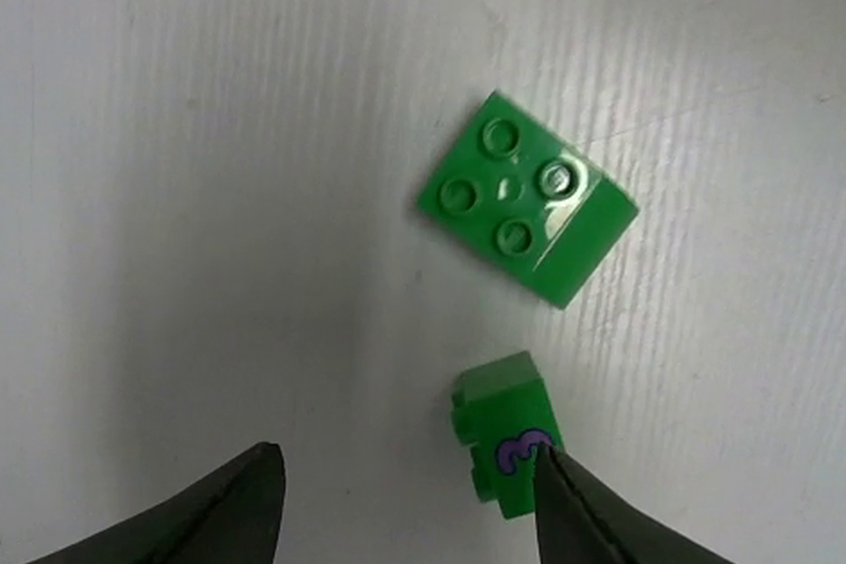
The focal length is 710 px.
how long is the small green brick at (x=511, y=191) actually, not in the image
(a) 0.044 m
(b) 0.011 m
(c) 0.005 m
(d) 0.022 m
a

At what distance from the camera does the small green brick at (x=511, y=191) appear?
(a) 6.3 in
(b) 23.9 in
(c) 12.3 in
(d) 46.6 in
a

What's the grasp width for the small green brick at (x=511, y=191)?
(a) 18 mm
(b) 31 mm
b

